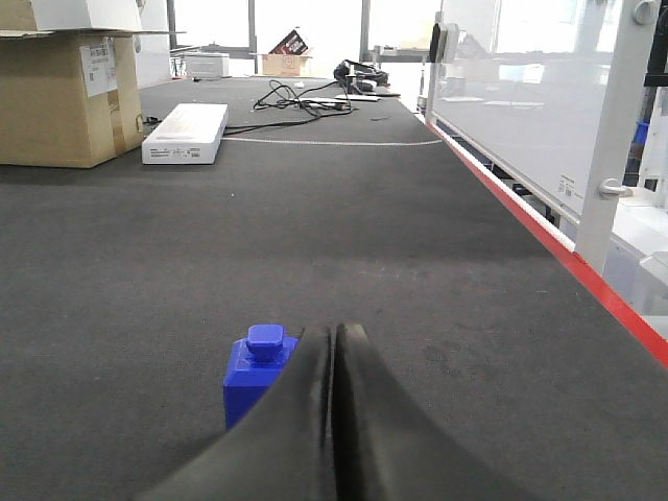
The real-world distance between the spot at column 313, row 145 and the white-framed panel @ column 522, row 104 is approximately 53.3 centimetres.
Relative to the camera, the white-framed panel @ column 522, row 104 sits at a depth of 91.5 centimetres.
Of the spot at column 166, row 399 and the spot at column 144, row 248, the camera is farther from the spot at column 144, row 248.
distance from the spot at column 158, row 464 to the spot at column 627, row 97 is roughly 59.2 centimetres
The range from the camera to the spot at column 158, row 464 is 32.7 centimetres.
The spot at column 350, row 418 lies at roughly 8.8 centimetres from the camera.
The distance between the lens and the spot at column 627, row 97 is 58.7 centimetres.
